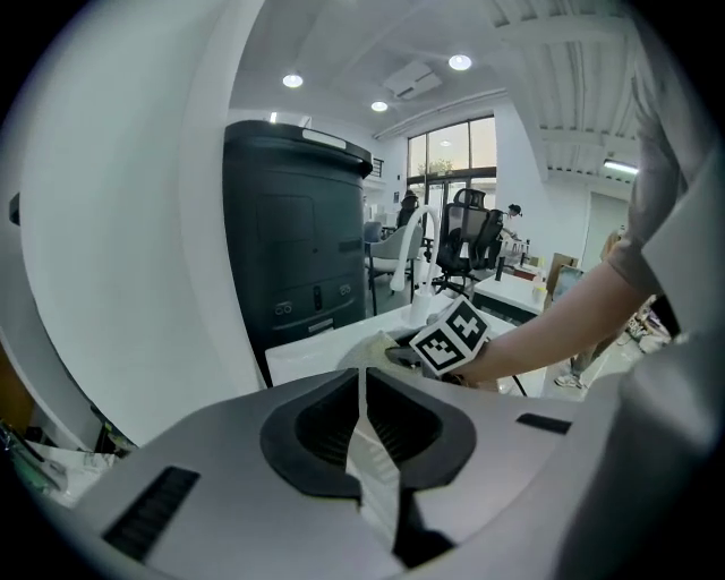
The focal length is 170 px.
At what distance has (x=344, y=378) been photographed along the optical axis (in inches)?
3.52

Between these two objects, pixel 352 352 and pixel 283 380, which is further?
pixel 352 352

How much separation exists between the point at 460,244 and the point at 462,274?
0.353 metres

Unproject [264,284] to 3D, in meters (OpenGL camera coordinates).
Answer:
(-0.255, 0.005, -0.416)

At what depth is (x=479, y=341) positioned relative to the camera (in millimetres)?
185

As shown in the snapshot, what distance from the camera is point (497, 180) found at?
121.84 inches

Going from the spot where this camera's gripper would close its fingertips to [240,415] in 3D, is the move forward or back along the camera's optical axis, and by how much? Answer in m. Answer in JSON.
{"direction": "back", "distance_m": 0.059}

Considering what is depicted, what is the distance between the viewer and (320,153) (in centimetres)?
37.1

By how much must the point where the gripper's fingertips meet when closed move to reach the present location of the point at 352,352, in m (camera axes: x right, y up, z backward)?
(-0.027, -0.102, -0.275)

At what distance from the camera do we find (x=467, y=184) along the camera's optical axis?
12.964 ft

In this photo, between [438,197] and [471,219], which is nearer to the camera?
[471,219]

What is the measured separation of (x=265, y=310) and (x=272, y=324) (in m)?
0.047

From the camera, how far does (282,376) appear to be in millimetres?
308

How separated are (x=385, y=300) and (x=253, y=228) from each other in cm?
164.0

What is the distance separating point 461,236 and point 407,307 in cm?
137.7

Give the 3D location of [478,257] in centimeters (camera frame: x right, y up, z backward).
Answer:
(132.4, 32.7, -169.4)

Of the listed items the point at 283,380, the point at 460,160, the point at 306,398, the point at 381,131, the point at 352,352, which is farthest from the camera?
the point at 381,131

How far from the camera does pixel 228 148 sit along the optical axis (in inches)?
10.10

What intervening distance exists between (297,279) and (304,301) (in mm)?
77

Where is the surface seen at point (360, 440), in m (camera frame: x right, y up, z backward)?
(-0.001, -0.243, -0.216)

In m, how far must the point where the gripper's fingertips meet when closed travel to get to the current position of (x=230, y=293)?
0.290

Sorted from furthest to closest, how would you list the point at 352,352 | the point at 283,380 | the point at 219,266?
1. the point at 352,352
2. the point at 283,380
3. the point at 219,266

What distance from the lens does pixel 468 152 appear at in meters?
3.535

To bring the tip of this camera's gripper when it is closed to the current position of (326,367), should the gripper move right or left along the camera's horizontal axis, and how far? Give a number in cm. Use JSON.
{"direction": "left", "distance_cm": 8.2}

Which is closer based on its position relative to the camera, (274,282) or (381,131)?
(274,282)

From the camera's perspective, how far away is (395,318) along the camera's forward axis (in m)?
0.525

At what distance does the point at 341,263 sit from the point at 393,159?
21.166 feet
